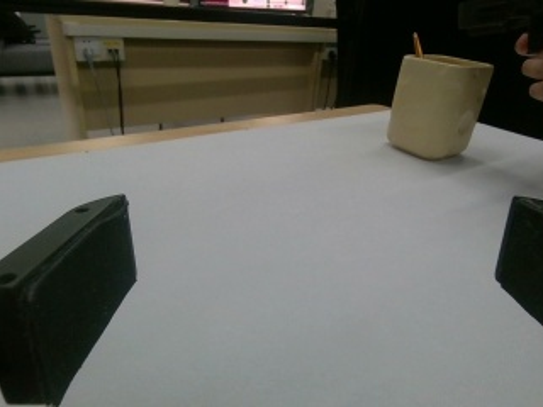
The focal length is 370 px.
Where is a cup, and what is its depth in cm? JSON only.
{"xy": [442, 82], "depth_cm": 40.2}
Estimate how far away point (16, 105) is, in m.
2.792
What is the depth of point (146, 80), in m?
1.517
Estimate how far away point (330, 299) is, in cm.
22.3
